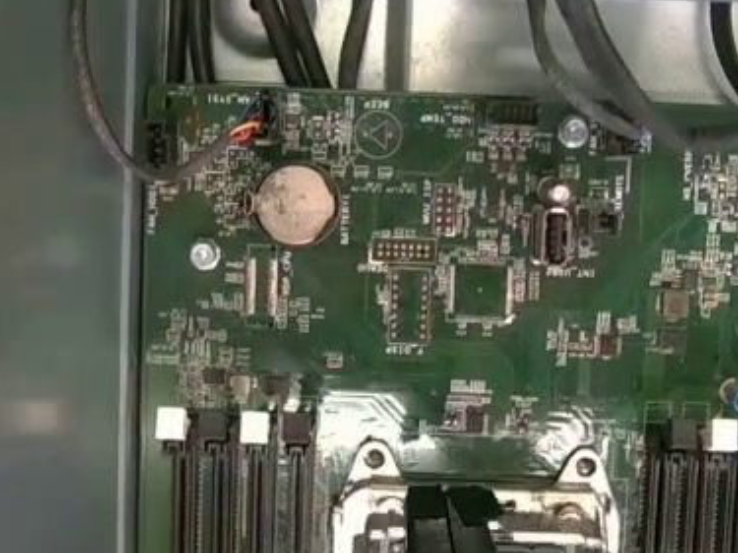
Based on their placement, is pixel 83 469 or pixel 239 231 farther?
pixel 239 231

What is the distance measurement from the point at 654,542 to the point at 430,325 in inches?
3.28

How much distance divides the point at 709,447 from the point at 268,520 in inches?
4.49

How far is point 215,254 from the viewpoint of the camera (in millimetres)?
205

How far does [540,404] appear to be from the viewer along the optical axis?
0.208 m

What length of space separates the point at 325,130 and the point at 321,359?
2.35 inches

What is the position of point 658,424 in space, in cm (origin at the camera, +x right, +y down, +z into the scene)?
(7.6, 3.9, 20.6)

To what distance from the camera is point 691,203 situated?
0.200 meters

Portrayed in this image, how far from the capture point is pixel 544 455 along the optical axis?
209mm

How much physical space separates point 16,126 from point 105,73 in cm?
4.4

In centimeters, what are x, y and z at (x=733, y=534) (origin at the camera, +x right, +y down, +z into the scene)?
(9.6, 6.8, 20.7)

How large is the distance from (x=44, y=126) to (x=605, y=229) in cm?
13.3

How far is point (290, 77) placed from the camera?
8.22 inches

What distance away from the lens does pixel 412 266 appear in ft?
0.672

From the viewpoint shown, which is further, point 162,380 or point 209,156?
point 162,380

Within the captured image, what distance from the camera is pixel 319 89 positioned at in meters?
0.201

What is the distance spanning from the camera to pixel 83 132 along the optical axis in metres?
0.169

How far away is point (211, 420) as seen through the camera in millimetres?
192

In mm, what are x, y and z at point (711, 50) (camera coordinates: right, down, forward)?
(95, -62, 208)

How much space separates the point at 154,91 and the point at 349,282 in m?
0.071

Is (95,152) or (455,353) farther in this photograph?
(455,353)
